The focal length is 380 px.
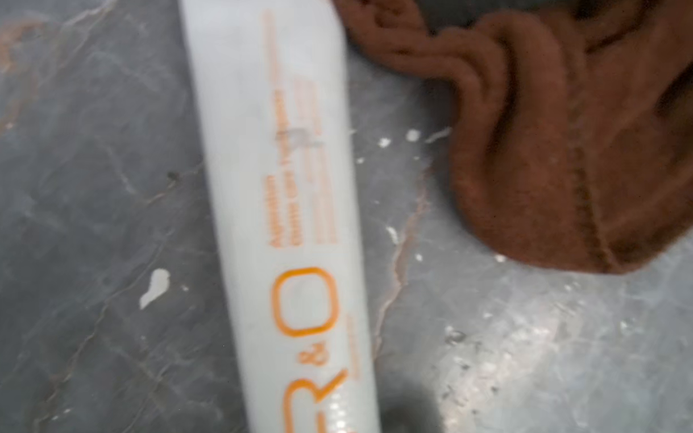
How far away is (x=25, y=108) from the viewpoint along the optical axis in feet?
0.380

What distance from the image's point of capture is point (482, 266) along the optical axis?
118mm

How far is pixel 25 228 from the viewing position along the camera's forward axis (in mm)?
110

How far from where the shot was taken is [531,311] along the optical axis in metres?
0.117

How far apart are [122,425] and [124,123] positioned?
0.082 m

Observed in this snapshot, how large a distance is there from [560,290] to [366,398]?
7.1cm

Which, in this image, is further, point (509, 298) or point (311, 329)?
point (509, 298)

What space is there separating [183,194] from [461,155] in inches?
3.23

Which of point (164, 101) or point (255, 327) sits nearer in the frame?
point (255, 327)

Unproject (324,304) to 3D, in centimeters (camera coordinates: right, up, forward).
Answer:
(-0.5, -2.0, 9.0)

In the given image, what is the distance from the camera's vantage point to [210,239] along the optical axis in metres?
0.113

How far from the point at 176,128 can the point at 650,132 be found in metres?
0.147

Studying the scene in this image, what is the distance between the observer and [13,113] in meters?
0.115

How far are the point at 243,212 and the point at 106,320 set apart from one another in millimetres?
54

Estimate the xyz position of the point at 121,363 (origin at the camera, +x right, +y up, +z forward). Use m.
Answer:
(-0.064, -0.039, 0.106)

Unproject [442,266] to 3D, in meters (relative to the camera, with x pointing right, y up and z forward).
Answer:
(0.030, -0.015, 0.117)

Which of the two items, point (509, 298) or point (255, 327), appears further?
point (509, 298)

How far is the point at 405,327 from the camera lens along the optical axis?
113 mm

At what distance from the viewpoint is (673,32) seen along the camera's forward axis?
0.360 feet

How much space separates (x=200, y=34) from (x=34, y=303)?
0.084 metres

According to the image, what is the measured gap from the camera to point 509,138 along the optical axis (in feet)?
0.344
